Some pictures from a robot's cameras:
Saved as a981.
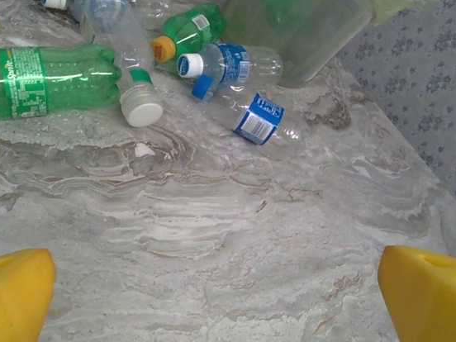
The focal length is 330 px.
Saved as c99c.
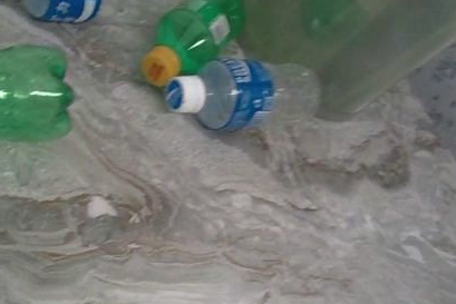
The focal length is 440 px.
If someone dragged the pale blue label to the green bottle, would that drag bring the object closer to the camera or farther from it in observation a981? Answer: closer
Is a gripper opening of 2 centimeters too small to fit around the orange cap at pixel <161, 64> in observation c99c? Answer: yes
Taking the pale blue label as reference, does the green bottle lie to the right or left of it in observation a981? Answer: left
